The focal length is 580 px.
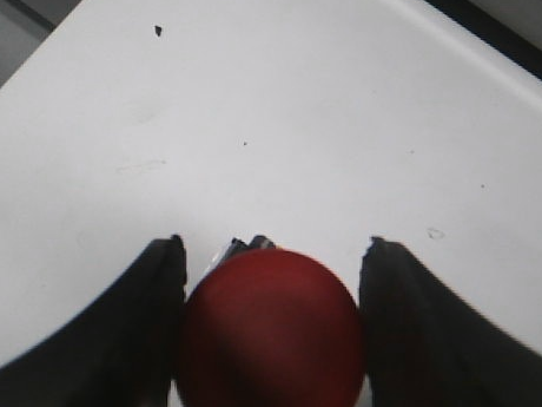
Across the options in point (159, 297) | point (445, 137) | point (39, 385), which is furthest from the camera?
point (445, 137)

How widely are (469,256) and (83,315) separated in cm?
26.4

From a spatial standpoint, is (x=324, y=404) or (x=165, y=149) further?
(x=165, y=149)

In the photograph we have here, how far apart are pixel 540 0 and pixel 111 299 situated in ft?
0.914

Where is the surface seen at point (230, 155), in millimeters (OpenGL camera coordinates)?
(-22, 26, -305)

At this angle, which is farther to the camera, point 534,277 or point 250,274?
point 534,277

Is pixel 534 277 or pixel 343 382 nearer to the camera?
pixel 343 382

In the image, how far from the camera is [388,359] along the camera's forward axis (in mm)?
107

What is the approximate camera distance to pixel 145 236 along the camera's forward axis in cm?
29.4

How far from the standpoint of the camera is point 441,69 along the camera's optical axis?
0.330 m

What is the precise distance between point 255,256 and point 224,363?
23 millimetres

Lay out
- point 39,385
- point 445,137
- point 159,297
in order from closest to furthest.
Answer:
point 39,385 < point 159,297 < point 445,137

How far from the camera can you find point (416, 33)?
0.330 metres

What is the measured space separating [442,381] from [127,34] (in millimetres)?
271

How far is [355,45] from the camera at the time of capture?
1.061 ft

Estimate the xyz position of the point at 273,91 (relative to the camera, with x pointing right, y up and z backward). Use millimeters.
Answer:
(2, 61, -313)

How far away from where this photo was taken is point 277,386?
0.357 feet

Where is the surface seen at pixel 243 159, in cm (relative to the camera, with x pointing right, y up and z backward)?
(-1.5, 2.3, -30.6)

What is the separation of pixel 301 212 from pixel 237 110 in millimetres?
65

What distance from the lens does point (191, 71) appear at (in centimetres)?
30.8

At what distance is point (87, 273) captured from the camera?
0.943ft

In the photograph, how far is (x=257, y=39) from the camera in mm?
316

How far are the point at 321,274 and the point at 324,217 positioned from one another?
7.41 inches
